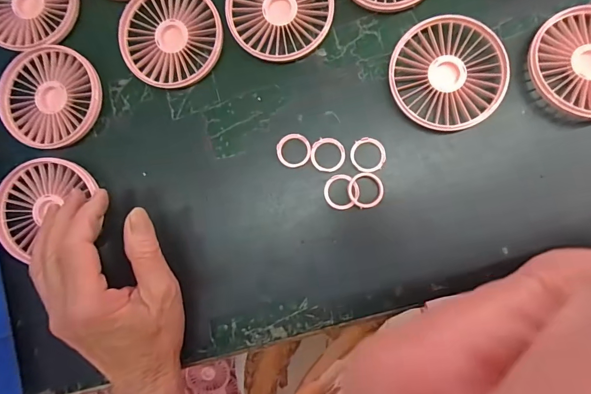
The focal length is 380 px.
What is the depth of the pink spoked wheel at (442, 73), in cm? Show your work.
Opposite edges: (388, 73), (510, 73)
Physical span ≈ 9.7 cm
Apparent span = 510 - 388 = 122 px
Depth = focal length · physical span / apparent span = 380 · 9.7 / 122 = 30.2 cm
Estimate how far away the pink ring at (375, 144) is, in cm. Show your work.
Opposite edges: (349, 154), (386, 154)
Physical span ≈ 2.9 cm
Apparent span = 386 - 349 = 37 px
Depth = focal length · physical span / apparent span = 380 · 2.9 / 37 = 29.8 cm
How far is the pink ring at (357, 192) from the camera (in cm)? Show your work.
Opposite edges: (347, 190), (384, 190)
Physical span ≈ 2.9 cm
Apparent span = 384 - 347 = 37 px
Depth = focal length · physical span / apparent span = 380 · 2.9 / 37 = 29.8 cm
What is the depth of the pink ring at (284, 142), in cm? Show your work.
Opposite edges: (275, 150), (311, 150)
Physical span ≈ 2.9 cm
Apparent span = 311 - 275 = 36 px
Depth = focal length · physical span / apparent span = 380 · 2.9 / 36 = 30.6 cm
